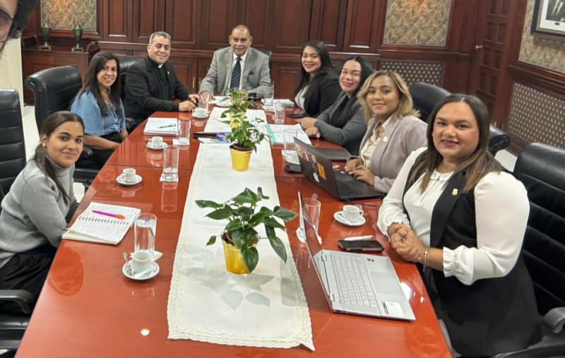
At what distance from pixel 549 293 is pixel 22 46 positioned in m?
6.00

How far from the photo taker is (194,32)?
244 inches

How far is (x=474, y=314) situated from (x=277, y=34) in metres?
5.03

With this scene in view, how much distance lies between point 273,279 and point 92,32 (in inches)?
225

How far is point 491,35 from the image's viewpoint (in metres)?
6.57

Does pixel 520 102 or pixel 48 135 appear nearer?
pixel 48 135

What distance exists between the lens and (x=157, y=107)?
3.92 metres

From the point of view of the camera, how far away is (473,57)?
22.6 feet

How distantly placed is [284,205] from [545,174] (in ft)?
3.18

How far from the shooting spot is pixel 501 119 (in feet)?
20.0

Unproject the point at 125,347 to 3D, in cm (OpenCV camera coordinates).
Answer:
(-35, 38, 122)

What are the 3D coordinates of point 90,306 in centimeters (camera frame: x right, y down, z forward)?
(-48, 32, 137)

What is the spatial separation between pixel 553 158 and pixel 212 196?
1288mm

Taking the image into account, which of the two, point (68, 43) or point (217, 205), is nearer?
point (217, 205)

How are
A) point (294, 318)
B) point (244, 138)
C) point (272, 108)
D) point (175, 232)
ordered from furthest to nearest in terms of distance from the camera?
1. point (272, 108)
2. point (244, 138)
3. point (175, 232)
4. point (294, 318)

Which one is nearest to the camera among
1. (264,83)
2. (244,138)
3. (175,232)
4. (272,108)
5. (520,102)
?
(175,232)

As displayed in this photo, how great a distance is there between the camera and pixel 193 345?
1.25 m

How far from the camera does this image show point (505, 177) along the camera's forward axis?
1749mm

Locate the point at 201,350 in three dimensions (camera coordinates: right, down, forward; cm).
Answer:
(-18, 39, 123)

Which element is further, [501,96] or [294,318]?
[501,96]

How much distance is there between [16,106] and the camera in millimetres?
2557

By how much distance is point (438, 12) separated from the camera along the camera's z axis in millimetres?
6816

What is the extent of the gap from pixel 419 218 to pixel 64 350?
1.26 m
